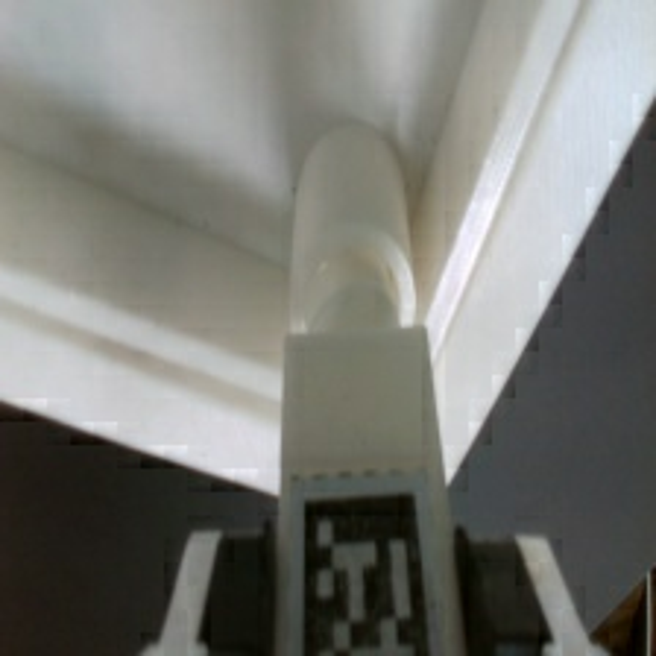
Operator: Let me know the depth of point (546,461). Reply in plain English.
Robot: The distance between the lens and point (546,461) is 0.194 meters.
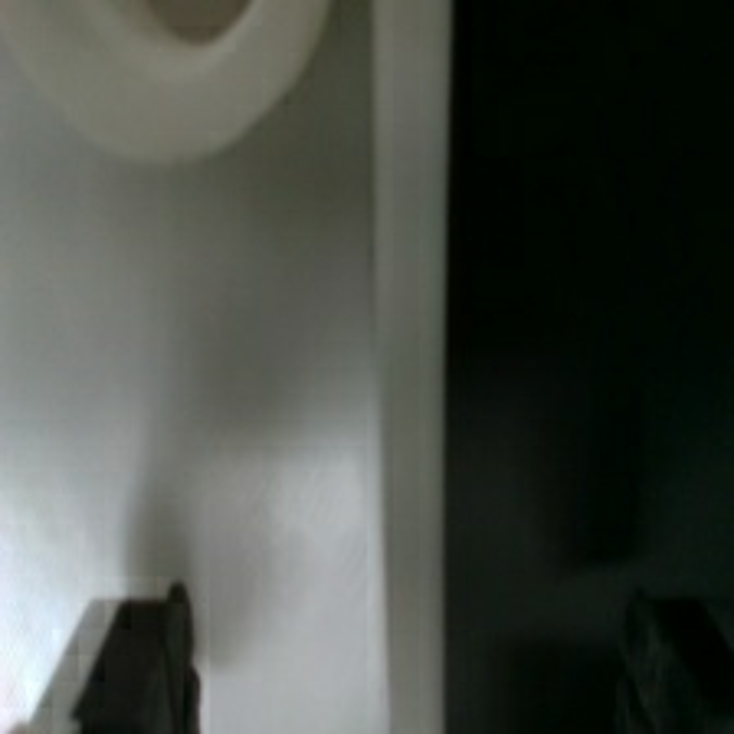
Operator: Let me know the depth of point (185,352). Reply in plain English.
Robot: The distance between the lens and point (185,352) is 0.080 meters.
